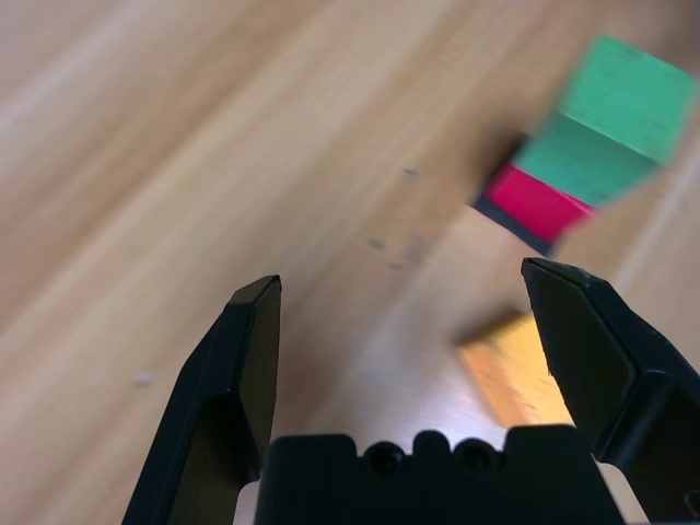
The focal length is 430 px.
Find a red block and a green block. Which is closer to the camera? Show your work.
Red block: pixel (545, 210), depth: about 19.5 cm
Green block: pixel (616, 125), depth: about 14.6 cm
Comparison: 14.6 < 19.5
Closer to the camera: green block
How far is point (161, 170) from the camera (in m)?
0.22
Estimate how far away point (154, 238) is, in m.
0.21
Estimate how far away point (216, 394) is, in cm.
7.5
